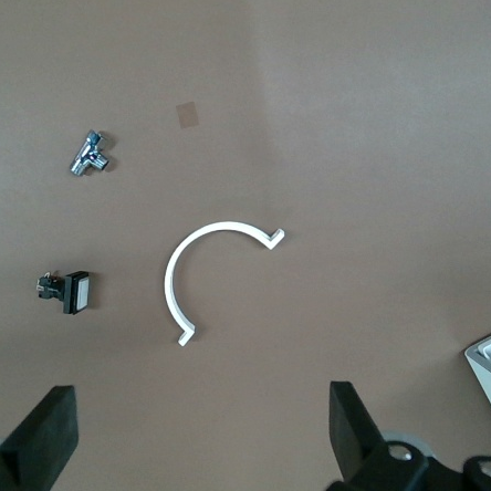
> lateral delta fingertips to the white curved strip at (271, 241)
Right by 6 cm
> How far must the end effector move forward until its tips are level with the white curved strip at (271, 241)?
Around 39 cm
